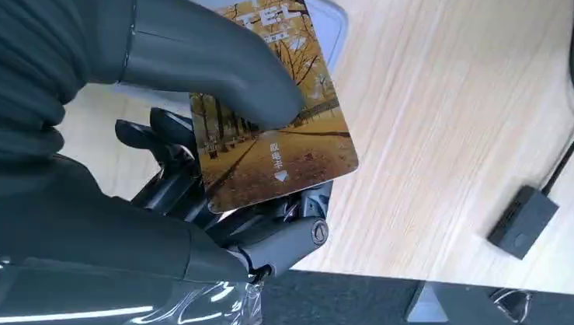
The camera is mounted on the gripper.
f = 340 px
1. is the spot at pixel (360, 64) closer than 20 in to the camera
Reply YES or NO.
YES
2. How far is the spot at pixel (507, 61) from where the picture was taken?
Its depth is about 10.9 in.
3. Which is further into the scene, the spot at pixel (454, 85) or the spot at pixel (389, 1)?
That would be the spot at pixel (454, 85).
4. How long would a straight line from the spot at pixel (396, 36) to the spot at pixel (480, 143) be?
That's roughly 5.5 in.
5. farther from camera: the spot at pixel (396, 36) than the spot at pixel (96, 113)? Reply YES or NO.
YES
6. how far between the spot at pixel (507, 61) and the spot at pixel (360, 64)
5.7 in
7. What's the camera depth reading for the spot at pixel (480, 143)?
Estimated at 11.8 in.
